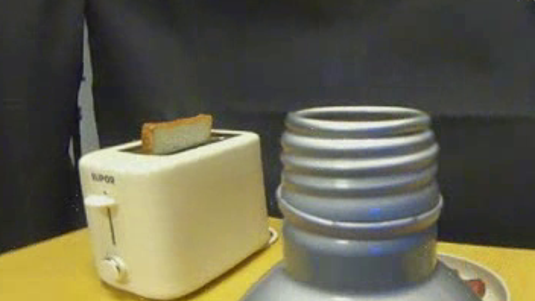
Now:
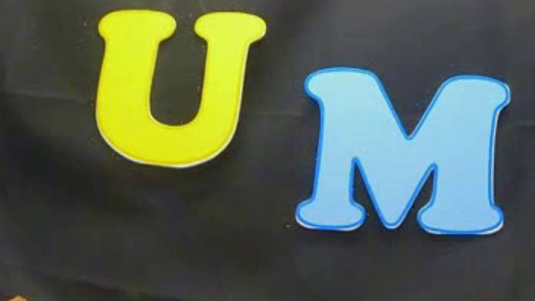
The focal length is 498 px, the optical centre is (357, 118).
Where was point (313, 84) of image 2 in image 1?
out of view
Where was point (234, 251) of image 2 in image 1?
[465, 43]
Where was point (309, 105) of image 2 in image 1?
out of view
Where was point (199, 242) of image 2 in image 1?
[422, 37]
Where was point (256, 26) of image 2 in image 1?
out of view
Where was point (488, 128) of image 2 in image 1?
out of view
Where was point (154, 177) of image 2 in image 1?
out of view
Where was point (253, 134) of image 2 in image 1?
out of view
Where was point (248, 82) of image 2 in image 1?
out of view
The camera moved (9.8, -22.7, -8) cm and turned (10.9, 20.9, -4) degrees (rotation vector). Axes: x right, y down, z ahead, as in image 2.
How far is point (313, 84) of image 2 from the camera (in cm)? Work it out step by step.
In image 1: out of view, so can't triangulate
Estimated depth: about 78.6 cm
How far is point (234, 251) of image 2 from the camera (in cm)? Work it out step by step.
In image 1: (465, 43)
Lens distortion: too large to triangulate
Estimated depth: about 74.5 cm
